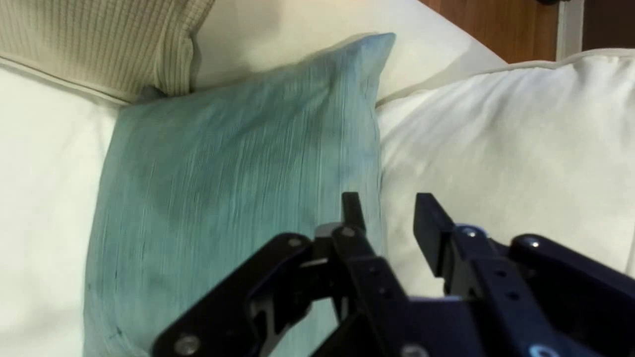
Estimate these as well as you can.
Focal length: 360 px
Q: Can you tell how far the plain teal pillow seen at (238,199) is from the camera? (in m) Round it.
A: 0.34 m
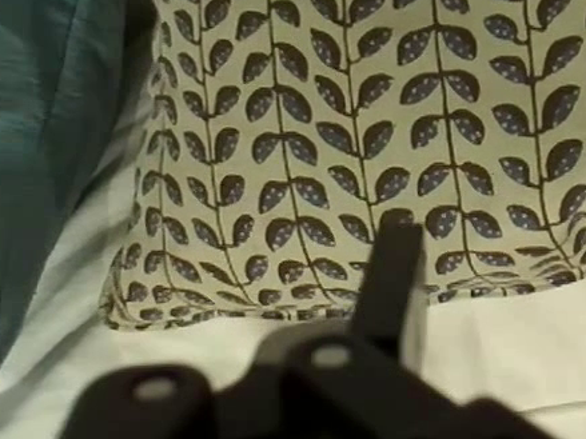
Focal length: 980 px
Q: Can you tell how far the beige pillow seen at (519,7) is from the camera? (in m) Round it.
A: 0.41 m
